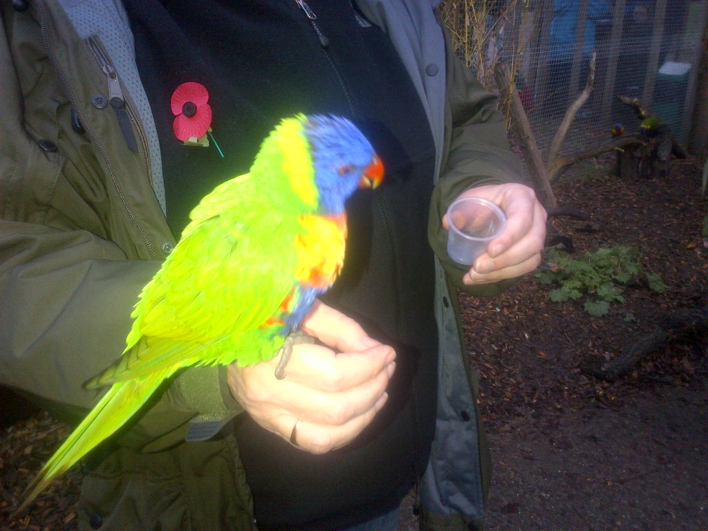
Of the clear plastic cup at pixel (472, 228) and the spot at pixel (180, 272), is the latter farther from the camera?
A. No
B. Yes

A

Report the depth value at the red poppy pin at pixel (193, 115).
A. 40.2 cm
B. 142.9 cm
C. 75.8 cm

A

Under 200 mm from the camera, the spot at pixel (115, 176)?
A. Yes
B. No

B

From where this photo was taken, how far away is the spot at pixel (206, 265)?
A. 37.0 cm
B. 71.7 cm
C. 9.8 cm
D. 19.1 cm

A

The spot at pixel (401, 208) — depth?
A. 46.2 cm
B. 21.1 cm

A

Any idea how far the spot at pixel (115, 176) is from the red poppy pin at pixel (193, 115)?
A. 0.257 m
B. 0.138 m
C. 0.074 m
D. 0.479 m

C

